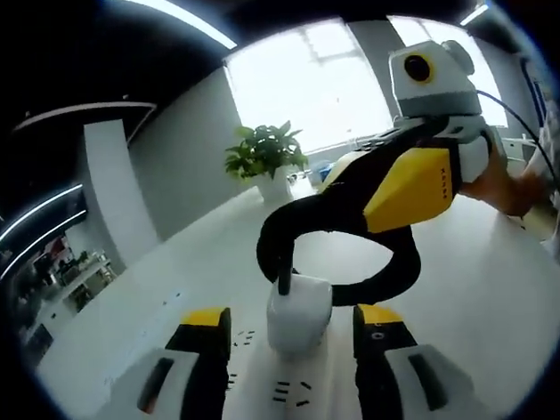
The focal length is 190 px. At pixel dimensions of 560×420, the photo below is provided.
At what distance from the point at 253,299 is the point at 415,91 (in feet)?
0.95

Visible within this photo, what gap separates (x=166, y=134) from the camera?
245.8cm

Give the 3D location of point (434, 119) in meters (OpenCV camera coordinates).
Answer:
(0.121, -0.075, 0.099)

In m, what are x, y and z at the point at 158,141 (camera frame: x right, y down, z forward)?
(-2.032, -1.167, 2.538)

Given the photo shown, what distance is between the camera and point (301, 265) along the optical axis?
0.26m

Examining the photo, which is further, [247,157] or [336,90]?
[336,90]

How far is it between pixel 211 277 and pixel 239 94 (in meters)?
2.38

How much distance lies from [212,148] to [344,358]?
263.5cm

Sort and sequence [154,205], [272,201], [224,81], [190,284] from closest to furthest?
[190,284] → [272,201] → [224,81] → [154,205]

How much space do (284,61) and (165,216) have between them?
313.3cm

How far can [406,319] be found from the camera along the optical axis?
0.12 m

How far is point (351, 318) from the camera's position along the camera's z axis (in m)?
0.15

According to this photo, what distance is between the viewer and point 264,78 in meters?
1.90

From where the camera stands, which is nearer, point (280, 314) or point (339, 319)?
point (280, 314)

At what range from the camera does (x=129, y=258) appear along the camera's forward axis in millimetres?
1876

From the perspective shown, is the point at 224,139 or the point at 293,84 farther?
the point at 224,139

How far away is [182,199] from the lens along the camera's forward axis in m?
2.77

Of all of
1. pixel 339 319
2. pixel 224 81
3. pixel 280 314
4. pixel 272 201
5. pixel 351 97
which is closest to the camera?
pixel 280 314

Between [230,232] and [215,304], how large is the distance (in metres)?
0.34

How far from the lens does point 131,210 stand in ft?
6.80

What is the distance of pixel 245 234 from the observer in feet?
1.63

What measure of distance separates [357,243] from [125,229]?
2782 mm

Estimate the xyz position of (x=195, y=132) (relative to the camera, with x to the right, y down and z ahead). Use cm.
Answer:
(-120.8, -112.1, 233.4)
